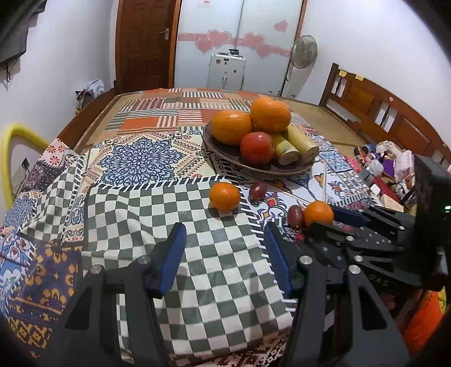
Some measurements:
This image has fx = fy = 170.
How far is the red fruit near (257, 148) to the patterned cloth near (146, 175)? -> Best guess: 0.155 metres.
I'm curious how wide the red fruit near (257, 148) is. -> roughly 0.044 metres
